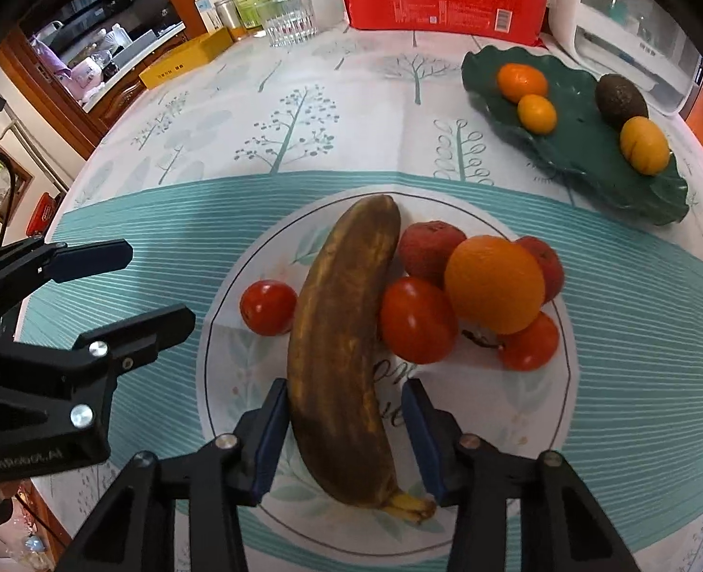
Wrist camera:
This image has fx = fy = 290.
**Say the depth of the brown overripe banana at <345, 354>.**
roughly 103 mm

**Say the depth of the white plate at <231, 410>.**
roughly 131 mm

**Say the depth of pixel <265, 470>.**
roughly 68 mm

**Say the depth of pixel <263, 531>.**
roughly 103 mm

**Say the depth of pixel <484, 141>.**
roughly 176 mm

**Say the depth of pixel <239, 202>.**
roughly 185 mm

